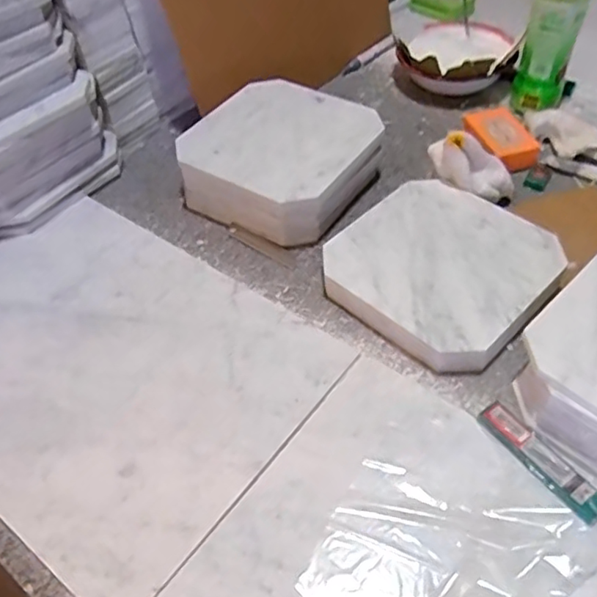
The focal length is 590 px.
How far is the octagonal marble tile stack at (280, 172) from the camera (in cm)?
70.7
